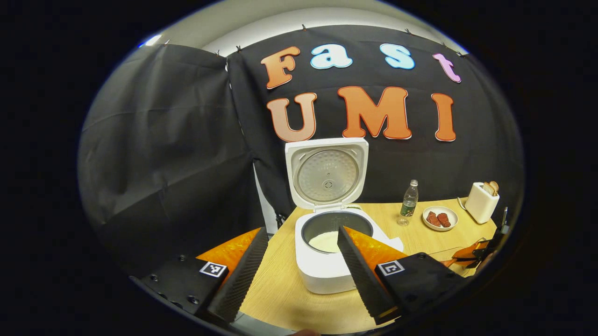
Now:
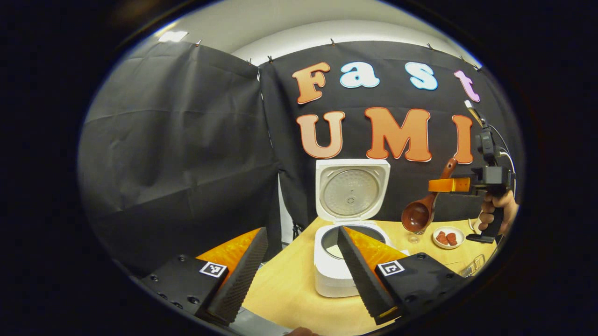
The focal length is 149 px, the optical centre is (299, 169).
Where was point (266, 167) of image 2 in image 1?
[239, 158]
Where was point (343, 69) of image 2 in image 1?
[313, 51]
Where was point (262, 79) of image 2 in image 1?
[230, 68]
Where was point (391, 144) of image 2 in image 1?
[368, 123]
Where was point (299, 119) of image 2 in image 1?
[269, 104]
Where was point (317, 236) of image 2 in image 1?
[297, 226]
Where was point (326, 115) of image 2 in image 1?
[297, 98]
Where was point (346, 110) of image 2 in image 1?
[318, 91]
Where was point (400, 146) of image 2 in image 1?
[378, 124]
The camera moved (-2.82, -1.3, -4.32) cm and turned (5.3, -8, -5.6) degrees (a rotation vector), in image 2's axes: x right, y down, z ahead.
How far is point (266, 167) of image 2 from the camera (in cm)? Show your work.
Same point in image 1: (239, 158)
Lens distortion: small
Corrected for the turn = (239, 158) rotated by (-5.3, 8, 5.6) degrees = (263, 167)
Parallax in x = 263 - 266 = -3 px, too small to triangulate
Depth by eye ≈ 106.2 cm
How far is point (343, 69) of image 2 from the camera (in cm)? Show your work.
Same point in image 1: (313, 51)
Lens distortion: too large to triangulate
Depth by eye ≈ 69.4 cm
